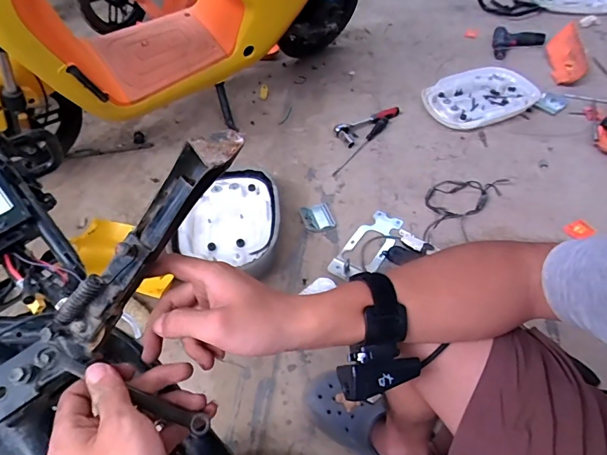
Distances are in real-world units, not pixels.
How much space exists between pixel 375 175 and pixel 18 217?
960 millimetres

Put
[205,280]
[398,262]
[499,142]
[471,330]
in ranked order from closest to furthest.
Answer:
[205,280] < [471,330] < [398,262] < [499,142]

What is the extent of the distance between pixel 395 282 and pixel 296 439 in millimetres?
535

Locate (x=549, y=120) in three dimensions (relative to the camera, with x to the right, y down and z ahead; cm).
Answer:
(85.0, -37.0, 139.9)

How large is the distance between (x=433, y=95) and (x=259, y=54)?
646 millimetres

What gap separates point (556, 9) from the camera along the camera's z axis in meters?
2.06

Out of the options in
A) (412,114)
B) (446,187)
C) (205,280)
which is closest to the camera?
(205,280)

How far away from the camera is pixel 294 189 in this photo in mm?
1176

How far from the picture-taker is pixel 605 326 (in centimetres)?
30.0

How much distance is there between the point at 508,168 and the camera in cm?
121.0

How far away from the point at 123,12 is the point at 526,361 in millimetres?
1998

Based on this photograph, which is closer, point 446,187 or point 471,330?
point 471,330

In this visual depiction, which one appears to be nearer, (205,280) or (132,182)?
(205,280)

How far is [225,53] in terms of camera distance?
126.8 centimetres

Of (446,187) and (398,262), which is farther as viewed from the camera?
(446,187)

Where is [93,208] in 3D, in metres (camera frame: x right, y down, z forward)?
(-0.591, -0.054, 1.139)

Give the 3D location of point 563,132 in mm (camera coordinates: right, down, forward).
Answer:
(876, -320, 1365)

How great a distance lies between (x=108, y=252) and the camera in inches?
39.36

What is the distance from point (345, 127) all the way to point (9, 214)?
1.05 metres

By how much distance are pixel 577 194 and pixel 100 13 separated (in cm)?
195.9

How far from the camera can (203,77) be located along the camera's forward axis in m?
1.24

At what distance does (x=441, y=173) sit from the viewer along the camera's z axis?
3.991 feet

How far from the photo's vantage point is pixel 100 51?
114.0 centimetres
